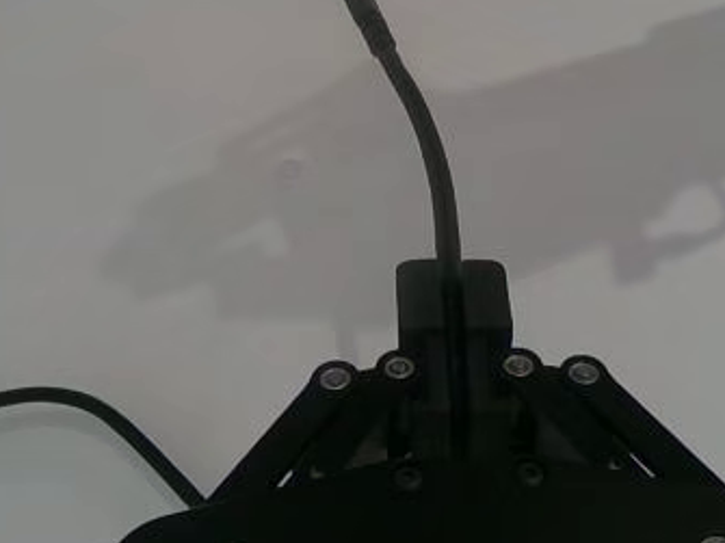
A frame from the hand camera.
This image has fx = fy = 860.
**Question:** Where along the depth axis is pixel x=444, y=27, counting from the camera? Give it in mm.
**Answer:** 304 millimetres.

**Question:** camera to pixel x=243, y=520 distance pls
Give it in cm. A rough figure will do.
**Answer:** 11 centimetres.

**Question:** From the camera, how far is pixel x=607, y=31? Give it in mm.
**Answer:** 281 millimetres.

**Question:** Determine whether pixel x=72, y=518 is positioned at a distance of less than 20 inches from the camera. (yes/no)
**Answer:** Yes.

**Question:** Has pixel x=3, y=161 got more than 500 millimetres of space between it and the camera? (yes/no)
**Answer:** No.

